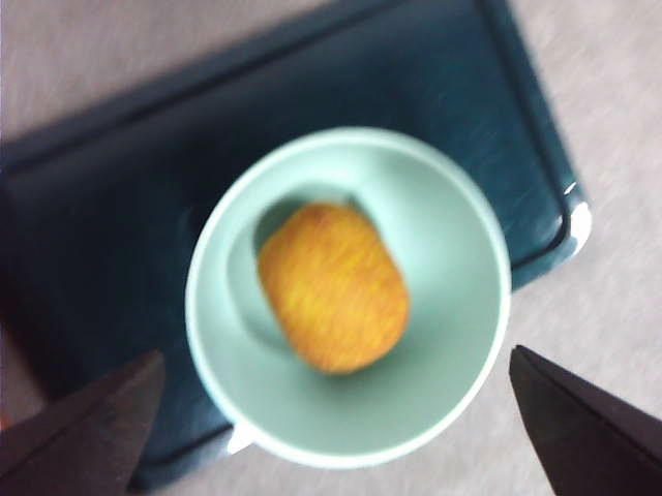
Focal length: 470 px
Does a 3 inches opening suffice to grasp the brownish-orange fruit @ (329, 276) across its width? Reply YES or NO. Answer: YES.
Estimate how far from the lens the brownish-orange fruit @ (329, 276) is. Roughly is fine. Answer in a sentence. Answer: The distance from the camera to the brownish-orange fruit @ (329, 276) is 7 inches.
